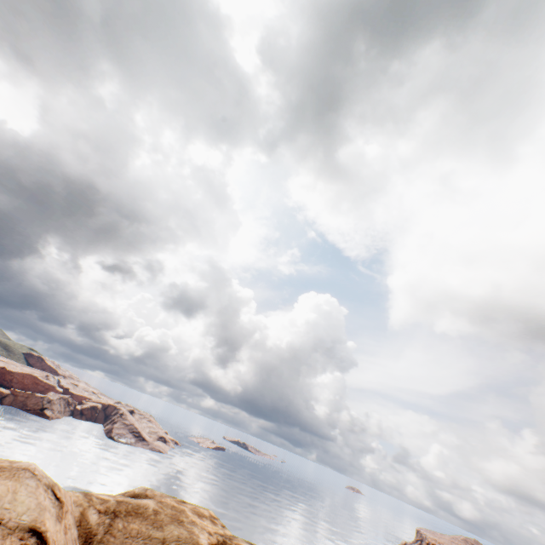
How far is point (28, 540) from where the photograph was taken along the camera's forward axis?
286 cm

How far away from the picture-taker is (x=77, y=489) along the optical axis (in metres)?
70.1

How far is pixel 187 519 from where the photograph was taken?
5.66 m

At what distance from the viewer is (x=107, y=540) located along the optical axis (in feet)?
15.5

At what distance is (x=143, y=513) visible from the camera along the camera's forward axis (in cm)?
553

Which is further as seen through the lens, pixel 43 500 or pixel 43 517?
pixel 43 500

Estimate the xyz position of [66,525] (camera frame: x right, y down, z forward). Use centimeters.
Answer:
(-272, 335, 361)

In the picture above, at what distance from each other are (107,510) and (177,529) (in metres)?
1.40

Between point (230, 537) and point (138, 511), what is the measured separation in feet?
6.37

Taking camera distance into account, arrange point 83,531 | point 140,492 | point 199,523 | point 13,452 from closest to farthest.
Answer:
point 83,531
point 199,523
point 140,492
point 13,452

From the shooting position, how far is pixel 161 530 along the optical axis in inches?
205

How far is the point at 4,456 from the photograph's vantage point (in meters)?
72.5

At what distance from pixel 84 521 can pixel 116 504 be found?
0.70 metres

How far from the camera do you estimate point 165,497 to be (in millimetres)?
6762

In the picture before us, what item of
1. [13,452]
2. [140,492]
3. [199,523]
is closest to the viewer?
[199,523]

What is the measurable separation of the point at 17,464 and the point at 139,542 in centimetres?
272

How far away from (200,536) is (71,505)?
2.57 metres

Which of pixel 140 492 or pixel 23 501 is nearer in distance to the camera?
pixel 23 501

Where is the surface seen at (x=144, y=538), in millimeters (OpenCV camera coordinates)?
(-2342, 4864, 4980)

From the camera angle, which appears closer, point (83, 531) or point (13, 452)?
point (83, 531)

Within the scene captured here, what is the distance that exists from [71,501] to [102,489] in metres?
101

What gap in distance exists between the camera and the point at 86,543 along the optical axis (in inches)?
179

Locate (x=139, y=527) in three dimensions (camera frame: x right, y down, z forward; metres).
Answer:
(-2.54, 4.85, 5.18)
